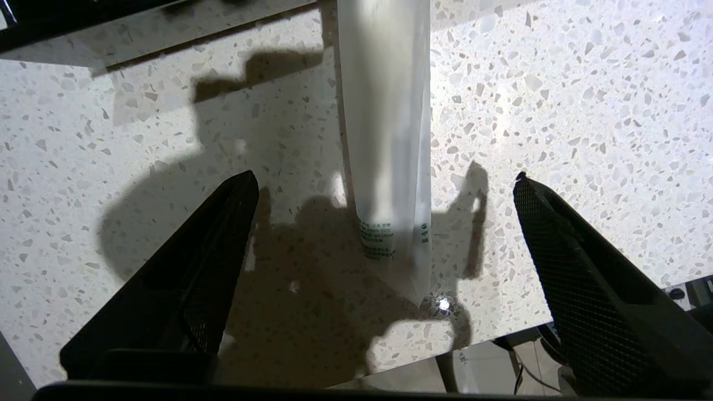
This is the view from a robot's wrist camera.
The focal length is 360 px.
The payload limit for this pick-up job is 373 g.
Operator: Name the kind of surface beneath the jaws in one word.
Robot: Countertop
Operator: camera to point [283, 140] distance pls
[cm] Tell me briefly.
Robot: Somewhere near 15 cm.
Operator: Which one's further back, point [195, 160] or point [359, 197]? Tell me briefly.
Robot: Probably point [195, 160].
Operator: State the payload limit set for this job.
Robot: 373 g
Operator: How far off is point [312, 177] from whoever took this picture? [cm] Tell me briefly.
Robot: Around 15 cm.
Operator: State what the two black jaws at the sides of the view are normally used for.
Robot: Gripping and holding objects
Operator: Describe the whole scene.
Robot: A long, narrow translucent packet with green print near one end lies on a pale speckled countertop between two black gripper jaws. The gripper casts dark shadows over the surface, and part of a dark object shows at the top left. Beyond the counter's edge, a tiled floor and some cables can be seen.
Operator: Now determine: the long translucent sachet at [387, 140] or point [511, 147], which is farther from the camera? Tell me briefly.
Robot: Point [511, 147], by depth.
